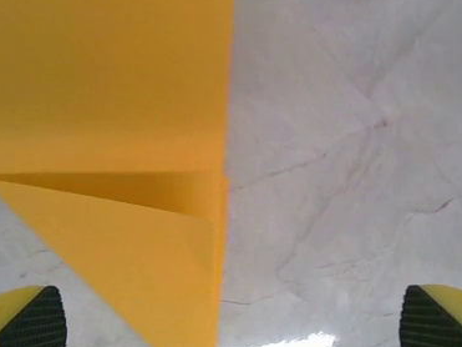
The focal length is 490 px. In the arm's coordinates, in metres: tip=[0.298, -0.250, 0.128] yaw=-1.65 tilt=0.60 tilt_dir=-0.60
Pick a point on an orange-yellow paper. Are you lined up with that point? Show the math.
Orange-yellow paper: at (105, 8)
Going straight down, the gripper lands at: (139, 227)
Gap right in the image: about -0.014 m
Gap up in the image: about 0.089 m
Image right, in the arm's axes = (cos(yaw), sin(yaw)) = (cos(-1.65), sin(-1.65)) = (-0.079, -0.997)
Image up, in the arm's axes = (-sin(yaw), cos(yaw)) = (0.997, -0.079)
Move = gap right * image right + gap up * image up = -0.014 * (-0.079, -0.997) + 0.089 * (0.997, -0.079) = (0.090, 0.007) m
Target = tip + move = (0.298, -0.250) + (0.090, 0.007) = (0.388, -0.243) m
Length of the move = sqrt(0.090^2 + 0.007^2) = 0.090 m
Lined up (within 0.02 m)? 0.090 >= 0.02, so no
